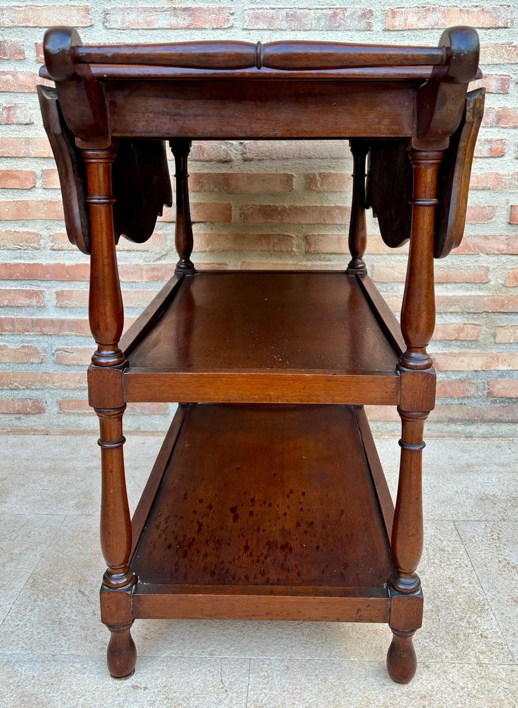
The red brick at (309, 18) and the bun foot at (401, 657): which one is nearer to the camera?

the bun foot

Now determine: the middle wooden shelf at (265, 340) or the wooden handle rail, which is farther from the camera?

the middle wooden shelf

Regardless of distance from the camera, is the wooden handle rail or the red brick at (309, 18) bigger?

the wooden handle rail

The red brick at (309, 18) to the wooden handle rail at (263, 55), how far (feet)? A rough figure will do.

about 3 feet

